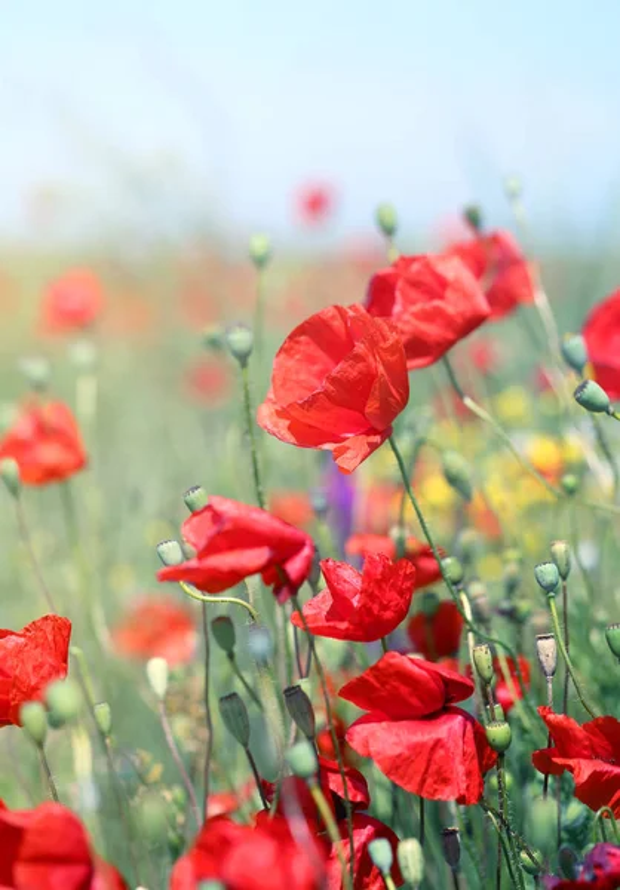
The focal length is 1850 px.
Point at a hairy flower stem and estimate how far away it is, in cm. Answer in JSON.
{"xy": [567, 657], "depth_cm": 67.2}
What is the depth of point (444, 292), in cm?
81.7
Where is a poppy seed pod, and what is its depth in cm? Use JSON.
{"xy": [235, 718], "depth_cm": 69.5}
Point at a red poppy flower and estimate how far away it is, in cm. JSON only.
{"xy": [337, 384], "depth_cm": 71.1}
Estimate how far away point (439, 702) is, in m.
0.67
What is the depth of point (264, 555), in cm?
63.3
